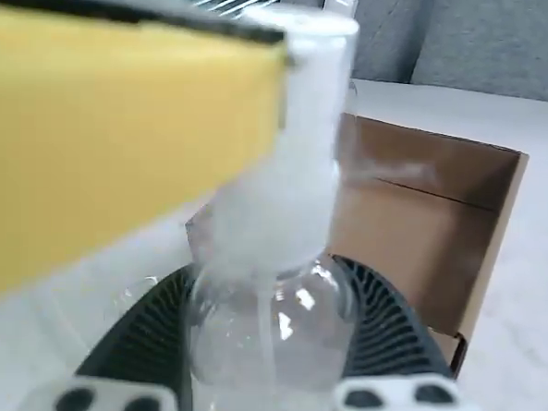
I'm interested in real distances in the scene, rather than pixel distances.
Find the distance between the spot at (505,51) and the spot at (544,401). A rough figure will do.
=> 302 mm
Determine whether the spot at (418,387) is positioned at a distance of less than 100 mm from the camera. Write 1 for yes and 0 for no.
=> 1
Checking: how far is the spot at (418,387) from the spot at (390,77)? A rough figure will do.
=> 449 mm
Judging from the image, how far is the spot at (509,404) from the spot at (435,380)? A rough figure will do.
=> 165 mm
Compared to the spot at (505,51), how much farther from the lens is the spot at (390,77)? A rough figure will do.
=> 99 mm
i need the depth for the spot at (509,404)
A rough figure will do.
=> 202 mm
